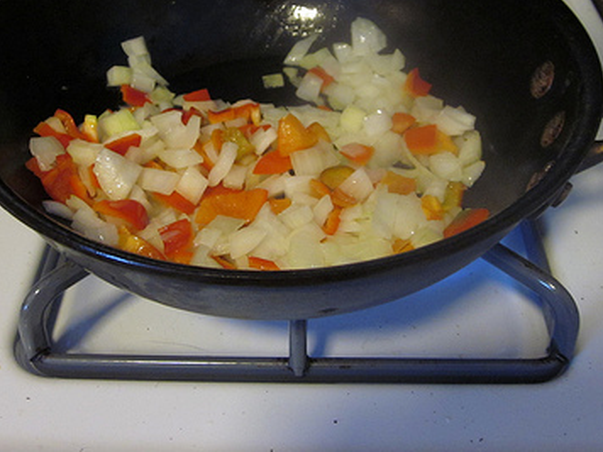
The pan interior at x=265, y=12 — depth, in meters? Approximately 0.501 m.
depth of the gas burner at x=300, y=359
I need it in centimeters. Close to 38.5 cm.
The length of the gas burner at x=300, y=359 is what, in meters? It comes to about 0.213 m.
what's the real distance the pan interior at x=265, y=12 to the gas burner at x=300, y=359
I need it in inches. Around 7.3 in.
